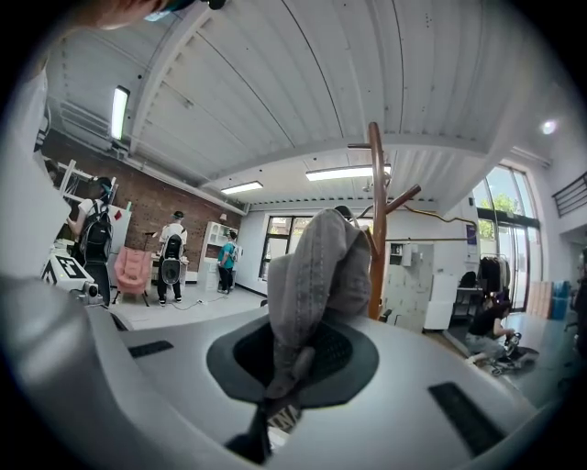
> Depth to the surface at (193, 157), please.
220 cm
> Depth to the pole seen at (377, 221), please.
30 cm
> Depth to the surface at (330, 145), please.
161 cm
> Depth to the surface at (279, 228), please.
435 cm
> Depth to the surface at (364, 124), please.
109 cm
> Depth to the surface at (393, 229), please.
280 cm
